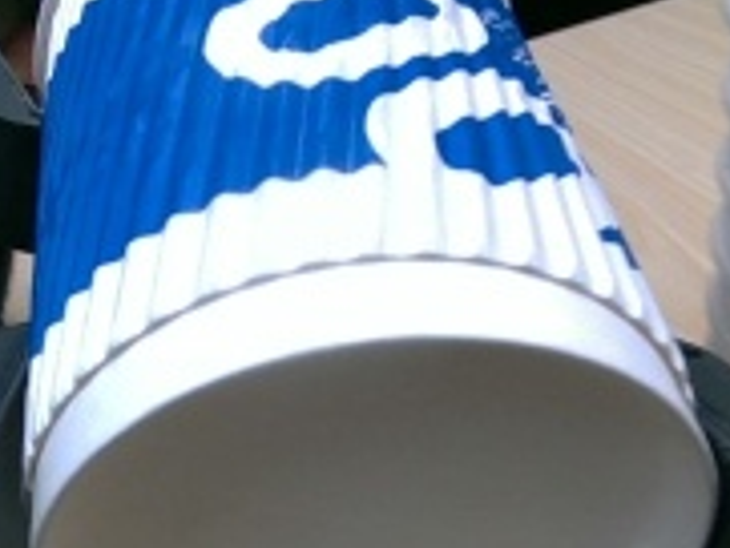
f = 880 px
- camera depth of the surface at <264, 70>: 71 mm.
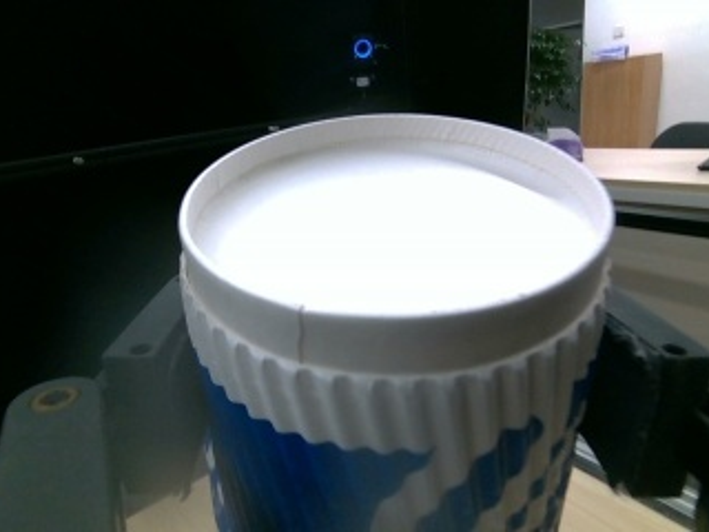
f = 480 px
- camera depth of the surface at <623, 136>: 4329 mm.
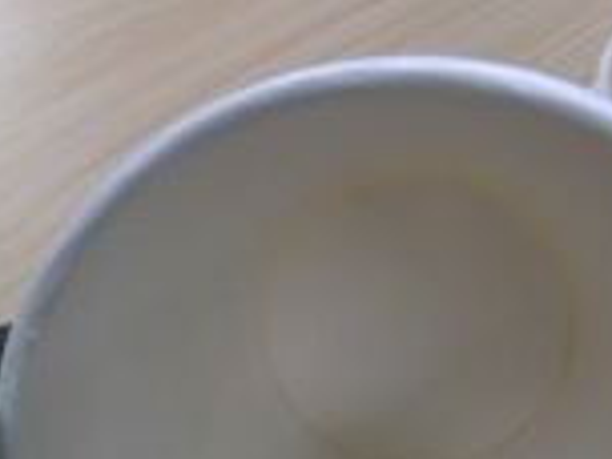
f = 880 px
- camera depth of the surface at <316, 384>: 111 mm.
